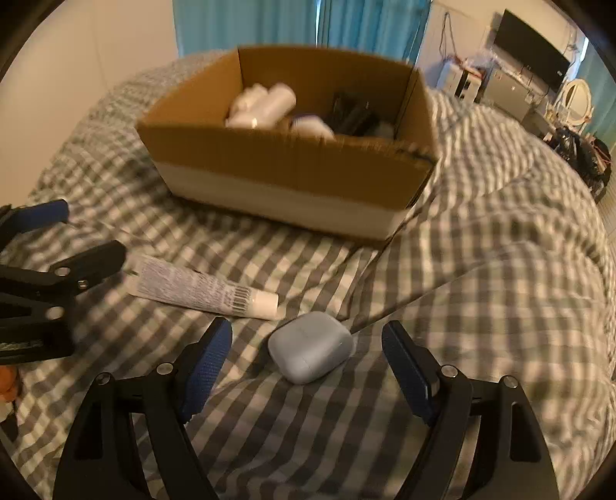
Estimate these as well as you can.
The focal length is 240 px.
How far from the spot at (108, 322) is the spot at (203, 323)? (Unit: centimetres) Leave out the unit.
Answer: 7.9
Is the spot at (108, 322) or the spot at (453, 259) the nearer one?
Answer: spot at (108, 322)
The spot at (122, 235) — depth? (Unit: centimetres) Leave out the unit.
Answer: 15.5
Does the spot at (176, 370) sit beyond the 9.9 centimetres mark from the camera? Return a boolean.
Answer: False
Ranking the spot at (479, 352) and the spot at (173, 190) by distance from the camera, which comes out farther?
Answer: spot at (173, 190)
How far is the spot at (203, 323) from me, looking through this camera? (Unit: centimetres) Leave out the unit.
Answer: 15.8
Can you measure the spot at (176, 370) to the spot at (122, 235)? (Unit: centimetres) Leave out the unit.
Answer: 15.0
